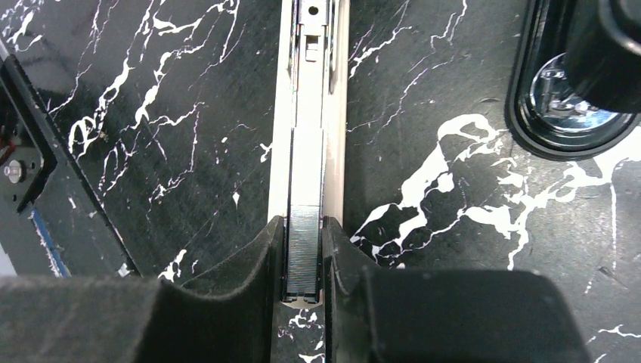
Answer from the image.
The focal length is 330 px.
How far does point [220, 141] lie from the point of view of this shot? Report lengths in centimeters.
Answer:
Somewhere near 19.3 cm.
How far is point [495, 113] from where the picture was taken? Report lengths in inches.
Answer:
About 5.3 in.
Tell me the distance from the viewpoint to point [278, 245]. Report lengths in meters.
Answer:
Its depth is about 0.127 m.
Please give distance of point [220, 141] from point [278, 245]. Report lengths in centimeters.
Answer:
I get 9.3 cm.
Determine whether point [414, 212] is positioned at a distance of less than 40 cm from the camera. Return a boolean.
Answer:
True
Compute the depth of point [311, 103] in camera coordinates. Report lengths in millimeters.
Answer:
The camera is 132 mm from point [311, 103].
